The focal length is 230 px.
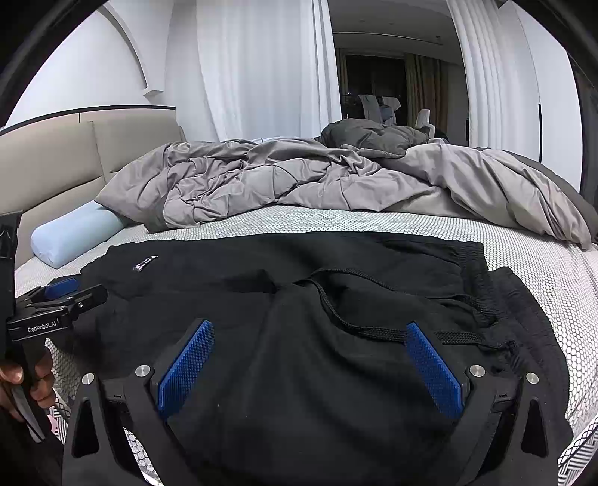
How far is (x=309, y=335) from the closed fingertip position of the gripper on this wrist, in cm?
7.3

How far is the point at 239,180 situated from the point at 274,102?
124.6cm

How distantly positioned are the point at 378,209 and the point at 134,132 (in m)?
1.755

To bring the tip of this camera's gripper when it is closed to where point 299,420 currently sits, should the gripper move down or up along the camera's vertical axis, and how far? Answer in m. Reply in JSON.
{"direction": "down", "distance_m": 0.080}

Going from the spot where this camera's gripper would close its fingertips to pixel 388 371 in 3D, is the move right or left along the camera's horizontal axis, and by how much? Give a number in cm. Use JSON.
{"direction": "right", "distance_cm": 6.3}

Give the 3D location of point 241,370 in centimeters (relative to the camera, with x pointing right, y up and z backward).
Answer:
(-5.6, -10.1, -18.1)

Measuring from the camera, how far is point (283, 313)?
0.707 feet

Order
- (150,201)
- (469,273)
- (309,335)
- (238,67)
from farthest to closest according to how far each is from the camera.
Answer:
(238,67) > (150,201) > (469,273) > (309,335)

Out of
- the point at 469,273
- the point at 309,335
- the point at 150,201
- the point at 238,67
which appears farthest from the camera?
the point at 238,67

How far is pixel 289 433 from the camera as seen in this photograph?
126 millimetres

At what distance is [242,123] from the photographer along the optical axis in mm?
1645

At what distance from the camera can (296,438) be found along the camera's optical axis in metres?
0.123

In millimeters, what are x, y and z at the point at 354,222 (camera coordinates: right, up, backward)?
(123, 83, -564)

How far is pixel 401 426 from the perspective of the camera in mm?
117

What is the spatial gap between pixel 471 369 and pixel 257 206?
2.395ft

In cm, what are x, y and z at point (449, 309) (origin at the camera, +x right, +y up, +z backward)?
(15.2, -5.7, -20.4)

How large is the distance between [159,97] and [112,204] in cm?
163.6

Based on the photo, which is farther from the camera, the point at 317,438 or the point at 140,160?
the point at 140,160

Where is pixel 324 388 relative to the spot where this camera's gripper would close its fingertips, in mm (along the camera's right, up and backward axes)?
(14, -63, -25)

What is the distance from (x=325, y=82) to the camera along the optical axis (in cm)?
137.0

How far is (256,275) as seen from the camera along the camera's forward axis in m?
0.295

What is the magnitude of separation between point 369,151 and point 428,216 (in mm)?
294

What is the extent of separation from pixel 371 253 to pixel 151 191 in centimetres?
83.7

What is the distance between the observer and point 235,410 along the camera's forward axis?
14.5 cm

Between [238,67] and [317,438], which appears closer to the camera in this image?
[317,438]

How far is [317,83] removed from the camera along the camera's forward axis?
4.556 ft
